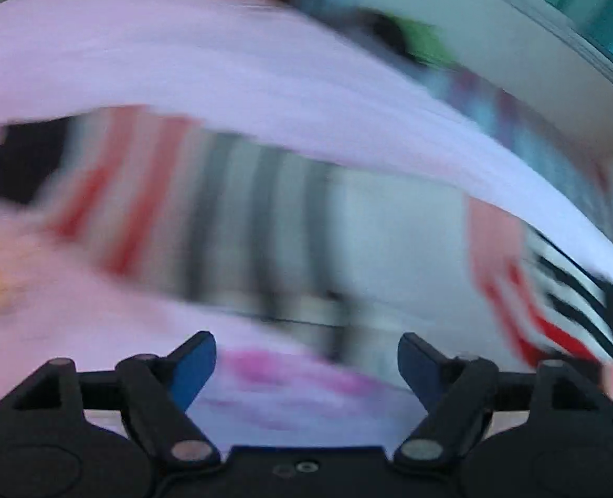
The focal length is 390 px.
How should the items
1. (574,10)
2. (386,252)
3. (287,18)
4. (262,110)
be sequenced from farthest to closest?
(574,10), (287,18), (262,110), (386,252)

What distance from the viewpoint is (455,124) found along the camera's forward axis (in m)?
0.402

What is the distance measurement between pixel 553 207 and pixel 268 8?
41.9 centimetres

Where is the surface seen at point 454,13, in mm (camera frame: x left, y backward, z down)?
(-662, -1430, -1049)

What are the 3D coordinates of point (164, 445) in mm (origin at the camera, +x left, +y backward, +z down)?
(26, -61, 35)

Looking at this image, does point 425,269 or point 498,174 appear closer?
point 425,269

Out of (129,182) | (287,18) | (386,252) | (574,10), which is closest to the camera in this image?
(129,182)

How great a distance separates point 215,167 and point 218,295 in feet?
0.284

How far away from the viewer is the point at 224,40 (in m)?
0.334

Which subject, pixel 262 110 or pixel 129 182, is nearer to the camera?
pixel 129 182

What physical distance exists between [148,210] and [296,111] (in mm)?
156

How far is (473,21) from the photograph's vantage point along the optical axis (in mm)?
1417

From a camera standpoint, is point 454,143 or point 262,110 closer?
point 262,110

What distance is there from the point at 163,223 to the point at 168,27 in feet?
0.805

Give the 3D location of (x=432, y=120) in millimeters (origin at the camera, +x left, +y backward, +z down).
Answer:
(-133, -382, -135)

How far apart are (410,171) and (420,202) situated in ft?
0.110

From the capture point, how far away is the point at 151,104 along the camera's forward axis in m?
0.245

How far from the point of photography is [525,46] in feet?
4.521

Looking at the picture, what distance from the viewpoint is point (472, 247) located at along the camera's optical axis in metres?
0.276

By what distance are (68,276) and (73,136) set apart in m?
0.099

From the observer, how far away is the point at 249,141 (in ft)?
0.840

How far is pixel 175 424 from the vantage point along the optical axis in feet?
0.223

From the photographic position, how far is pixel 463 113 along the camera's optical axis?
3.579 ft
